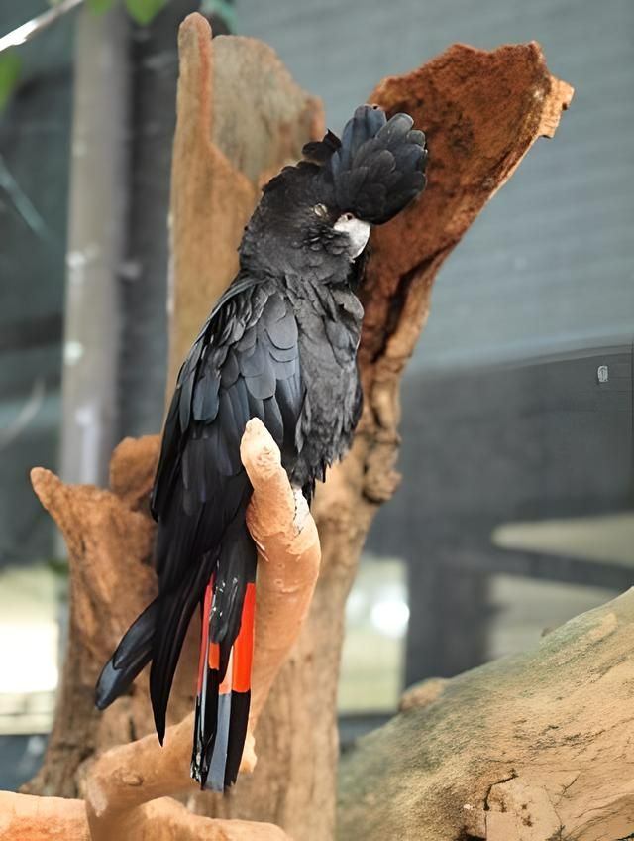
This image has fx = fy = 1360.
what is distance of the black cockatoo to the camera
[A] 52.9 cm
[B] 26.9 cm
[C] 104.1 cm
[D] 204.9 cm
[C]
